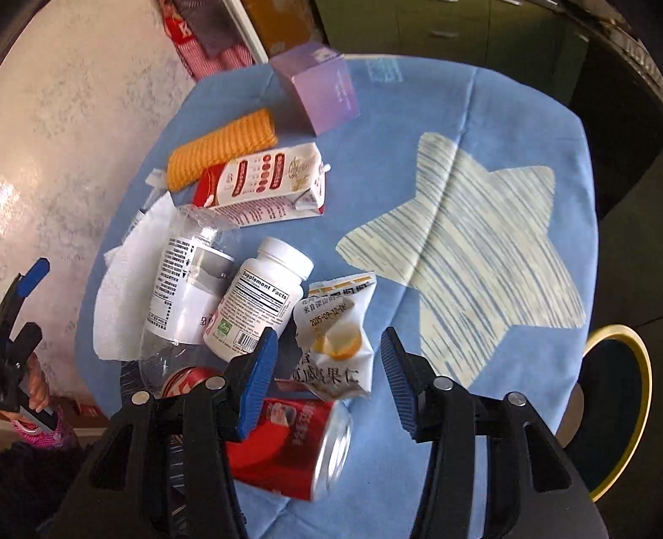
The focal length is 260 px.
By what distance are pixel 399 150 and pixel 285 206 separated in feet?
0.38

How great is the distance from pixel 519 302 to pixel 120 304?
315mm

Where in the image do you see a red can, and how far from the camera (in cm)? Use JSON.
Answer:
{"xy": [297, 450], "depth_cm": 9.4}

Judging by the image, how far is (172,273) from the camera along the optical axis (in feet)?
0.47

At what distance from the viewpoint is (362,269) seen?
0.18 meters

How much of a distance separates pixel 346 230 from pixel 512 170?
16.3 cm

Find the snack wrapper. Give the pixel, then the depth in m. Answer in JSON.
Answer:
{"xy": [337, 338], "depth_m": 0.136}

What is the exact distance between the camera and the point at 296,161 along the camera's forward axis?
18.9cm

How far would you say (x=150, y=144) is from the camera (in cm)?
71.3

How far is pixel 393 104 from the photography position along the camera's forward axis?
22.8cm

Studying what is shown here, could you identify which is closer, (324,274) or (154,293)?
(154,293)

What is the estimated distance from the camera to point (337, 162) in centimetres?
22.1

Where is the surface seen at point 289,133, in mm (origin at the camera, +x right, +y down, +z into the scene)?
(-44, -147, 250)

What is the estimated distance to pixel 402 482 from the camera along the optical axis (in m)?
0.13

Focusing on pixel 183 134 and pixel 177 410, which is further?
pixel 183 134

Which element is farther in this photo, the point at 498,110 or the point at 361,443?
the point at 498,110

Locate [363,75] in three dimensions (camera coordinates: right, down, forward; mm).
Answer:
(39, -227, 242)

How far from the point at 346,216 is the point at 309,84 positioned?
0.12m

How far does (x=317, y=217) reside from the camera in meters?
0.21
